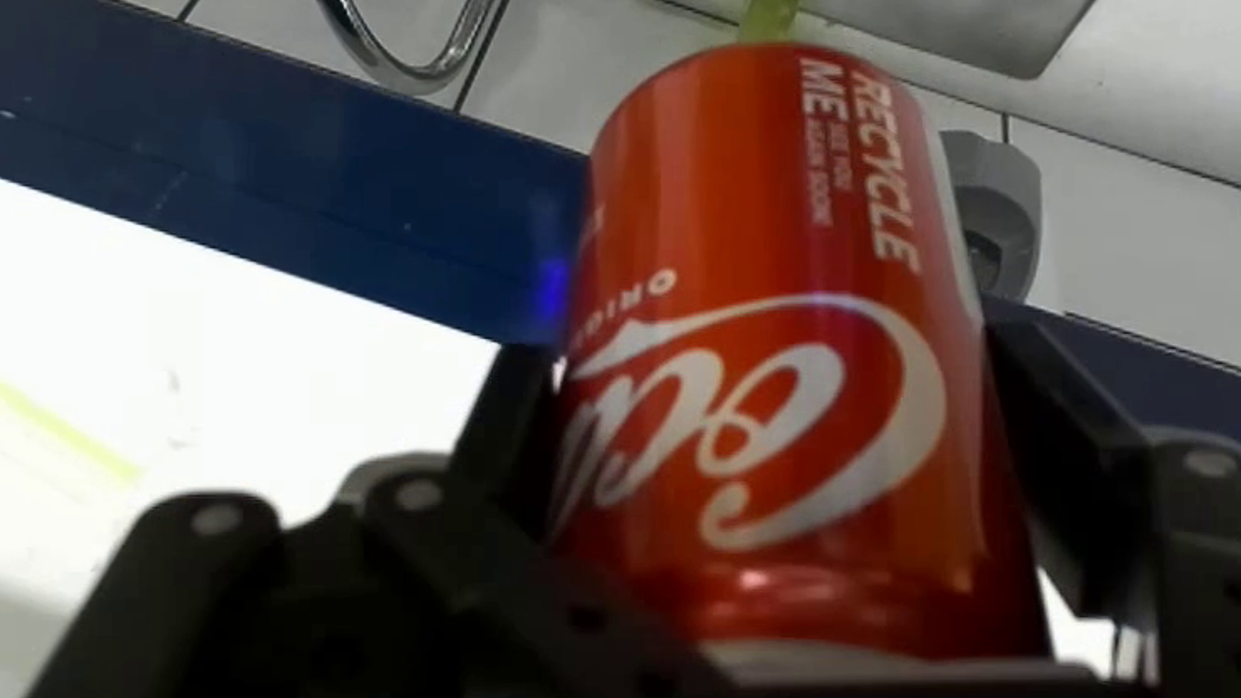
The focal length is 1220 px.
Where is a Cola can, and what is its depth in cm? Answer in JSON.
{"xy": [782, 450], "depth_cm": 13.0}
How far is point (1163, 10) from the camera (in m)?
0.893
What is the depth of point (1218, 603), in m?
0.092
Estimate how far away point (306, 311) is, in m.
0.305
